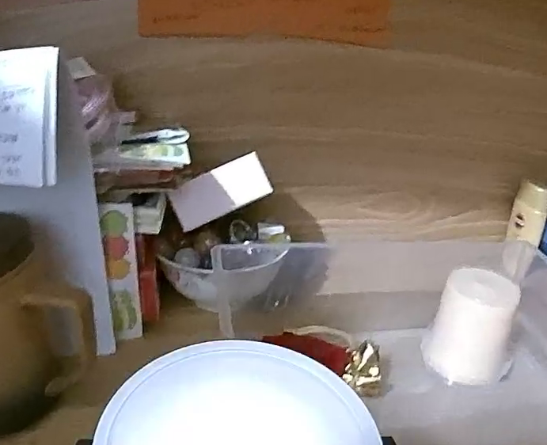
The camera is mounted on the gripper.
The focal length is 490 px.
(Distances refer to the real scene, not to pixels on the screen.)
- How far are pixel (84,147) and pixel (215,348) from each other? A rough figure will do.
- Estimated: 190 mm.
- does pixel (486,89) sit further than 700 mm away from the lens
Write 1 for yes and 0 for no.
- 0
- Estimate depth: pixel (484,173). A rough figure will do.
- I'd say 475 mm.
